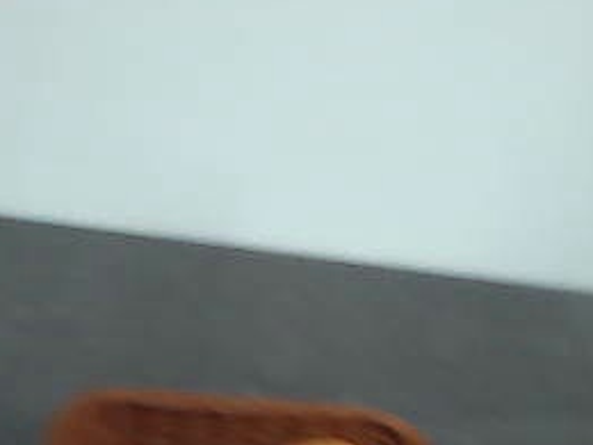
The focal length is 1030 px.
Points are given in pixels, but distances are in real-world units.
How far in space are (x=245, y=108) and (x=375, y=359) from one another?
0.685ft

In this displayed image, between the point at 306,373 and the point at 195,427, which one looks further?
the point at 306,373

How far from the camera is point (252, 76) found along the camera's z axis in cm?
75.8

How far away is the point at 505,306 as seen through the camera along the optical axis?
32.56 inches

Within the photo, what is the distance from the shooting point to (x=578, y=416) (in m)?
0.709

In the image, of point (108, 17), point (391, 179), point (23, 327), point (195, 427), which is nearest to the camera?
point (195, 427)

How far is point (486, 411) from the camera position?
69.4cm

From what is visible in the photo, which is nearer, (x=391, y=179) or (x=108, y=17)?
(x=108, y=17)

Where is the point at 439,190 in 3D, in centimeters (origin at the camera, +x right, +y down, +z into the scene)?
(11.3, -2.5, 81.7)

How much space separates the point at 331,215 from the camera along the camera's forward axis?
82.2 centimetres

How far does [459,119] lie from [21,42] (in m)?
0.323

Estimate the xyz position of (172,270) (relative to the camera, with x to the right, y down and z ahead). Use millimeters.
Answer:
(-94, 36, 783)

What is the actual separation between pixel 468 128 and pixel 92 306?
31.1cm

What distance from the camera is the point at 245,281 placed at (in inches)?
31.06

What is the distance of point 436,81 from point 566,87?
99 millimetres

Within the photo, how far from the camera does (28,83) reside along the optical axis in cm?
75.1

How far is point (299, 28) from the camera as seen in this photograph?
74.1 cm

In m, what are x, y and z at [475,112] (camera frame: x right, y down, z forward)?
(0.136, -0.083, 0.784)

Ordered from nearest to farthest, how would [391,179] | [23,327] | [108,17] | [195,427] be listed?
[195,427], [23,327], [108,17], [391,179]

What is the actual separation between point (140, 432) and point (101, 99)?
0.306 meters

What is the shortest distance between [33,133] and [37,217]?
0.072 metres

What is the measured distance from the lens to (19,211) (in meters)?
0.803
